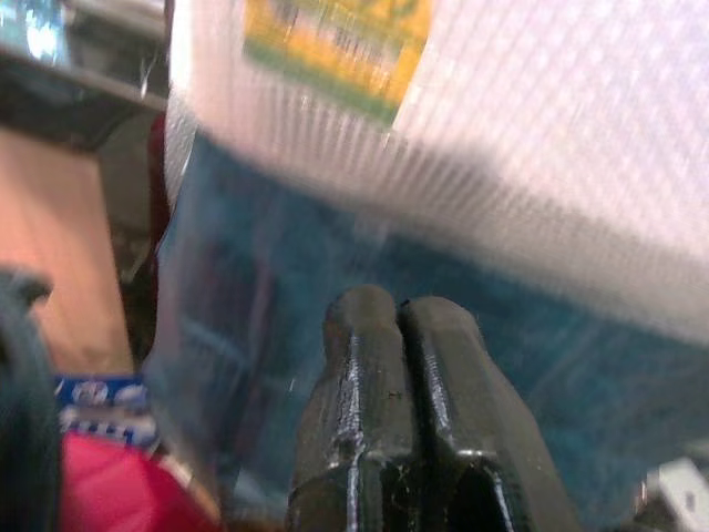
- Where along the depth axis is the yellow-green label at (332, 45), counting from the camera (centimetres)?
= 19.5
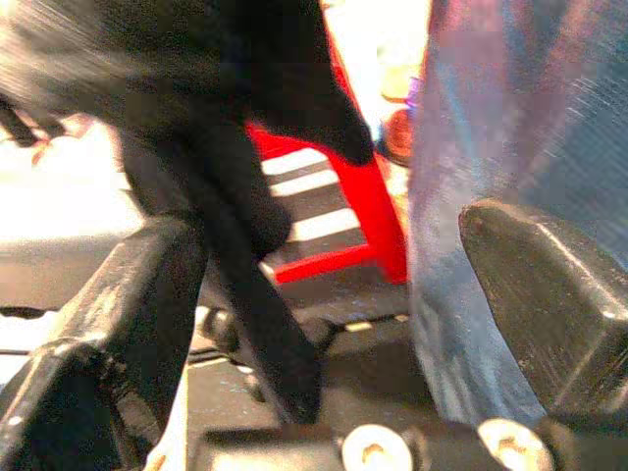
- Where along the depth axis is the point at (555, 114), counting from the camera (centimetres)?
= 12.8
